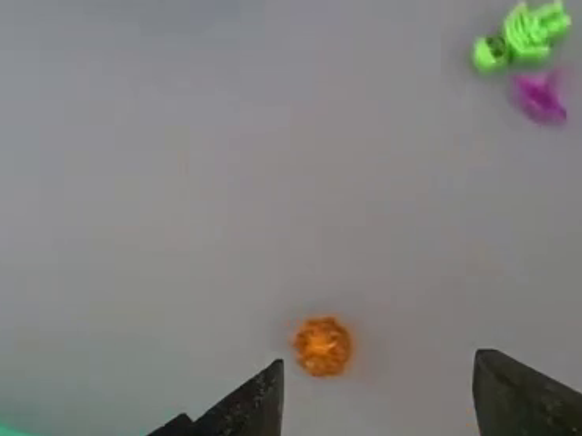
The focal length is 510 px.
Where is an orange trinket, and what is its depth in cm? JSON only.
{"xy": [319, 345], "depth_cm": 19.3}
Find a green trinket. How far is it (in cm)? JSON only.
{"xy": [523, 33], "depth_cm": 18.2}
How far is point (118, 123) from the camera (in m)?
0.215
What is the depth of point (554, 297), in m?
0.190
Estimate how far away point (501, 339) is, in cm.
19.3
